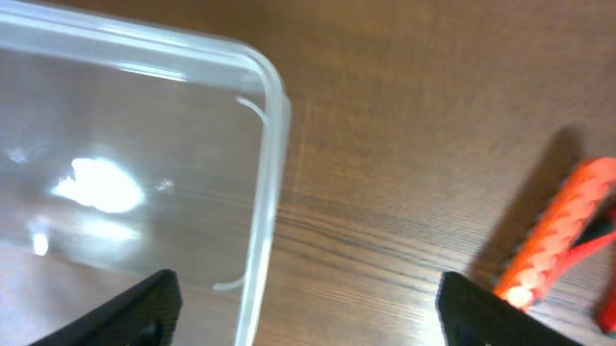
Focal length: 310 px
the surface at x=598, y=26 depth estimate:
185mm.
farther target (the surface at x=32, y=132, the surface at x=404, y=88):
The surface at x=32, y=132.
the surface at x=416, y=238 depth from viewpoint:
220mm.
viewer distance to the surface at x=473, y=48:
194mm.
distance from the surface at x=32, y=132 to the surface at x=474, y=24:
328mm.
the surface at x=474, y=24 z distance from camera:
192mm.
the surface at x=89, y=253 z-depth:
254mm.
